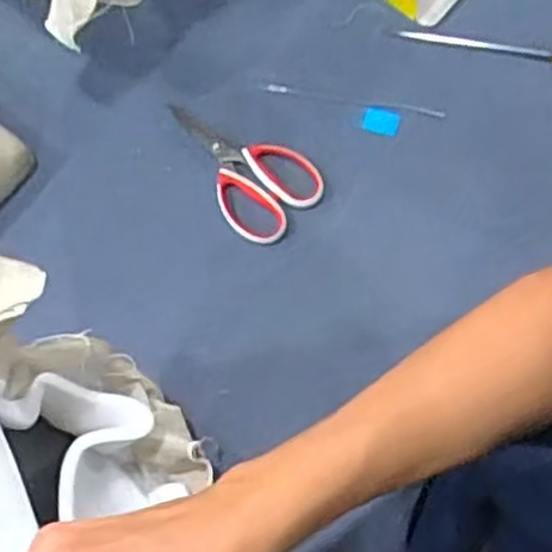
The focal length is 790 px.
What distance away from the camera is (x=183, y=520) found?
36.3cm

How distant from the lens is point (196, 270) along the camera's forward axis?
2.628 ft

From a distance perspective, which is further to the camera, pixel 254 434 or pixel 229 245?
pixel 229 245

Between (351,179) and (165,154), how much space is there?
0.192 metres

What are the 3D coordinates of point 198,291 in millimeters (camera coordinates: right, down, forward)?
(-76, 16, 790)

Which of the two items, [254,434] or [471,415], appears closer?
[471,415]

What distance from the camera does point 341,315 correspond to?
761 millimetres

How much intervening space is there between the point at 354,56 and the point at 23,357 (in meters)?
0.471

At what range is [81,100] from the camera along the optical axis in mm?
868

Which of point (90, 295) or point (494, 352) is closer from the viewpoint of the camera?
point (494, 352)

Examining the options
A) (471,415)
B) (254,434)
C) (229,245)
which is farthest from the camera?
(229,245)

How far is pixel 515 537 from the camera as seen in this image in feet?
1.123

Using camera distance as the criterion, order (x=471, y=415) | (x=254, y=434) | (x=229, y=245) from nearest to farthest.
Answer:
1. (x=471, y=415)
2. (x=254, y=434)
3. (x=229, y=245)

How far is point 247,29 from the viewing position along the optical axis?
2.935 feet

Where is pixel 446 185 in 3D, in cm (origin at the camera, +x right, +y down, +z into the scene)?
(17.3, -9.1, 80.1)

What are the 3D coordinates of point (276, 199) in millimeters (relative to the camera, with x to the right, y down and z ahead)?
(1, -75, 803)

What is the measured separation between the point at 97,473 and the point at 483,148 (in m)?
0.490

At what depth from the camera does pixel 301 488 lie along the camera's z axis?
1.229ft

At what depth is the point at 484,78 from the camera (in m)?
0.831

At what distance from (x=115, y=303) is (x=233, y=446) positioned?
18.8 cm

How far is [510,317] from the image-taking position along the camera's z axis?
0.422 metres

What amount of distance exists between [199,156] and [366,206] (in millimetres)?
181

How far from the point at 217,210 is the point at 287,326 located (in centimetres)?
14.5
